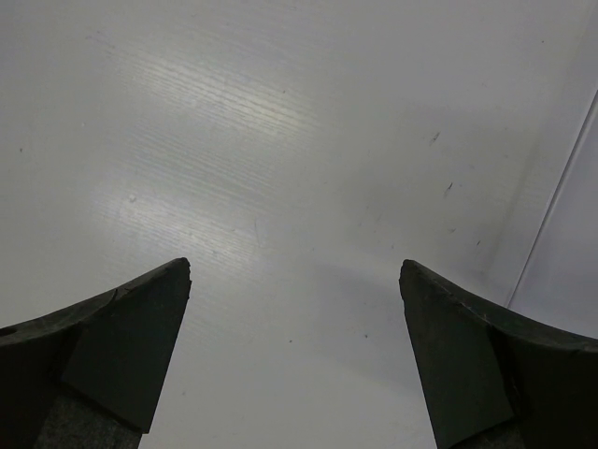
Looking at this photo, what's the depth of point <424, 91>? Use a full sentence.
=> The estimated depth of point <424, 91> from the camera is 0.247 m.
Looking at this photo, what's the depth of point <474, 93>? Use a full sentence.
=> The estimated depth of point <474, 93> from the camera is 0.242 m.
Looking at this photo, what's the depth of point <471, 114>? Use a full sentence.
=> The estimated depth of point <471, 114> from the camera is 0.244 m.
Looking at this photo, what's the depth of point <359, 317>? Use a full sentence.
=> The estimated depth of point <359, 317> from the camera is 0.272 m.
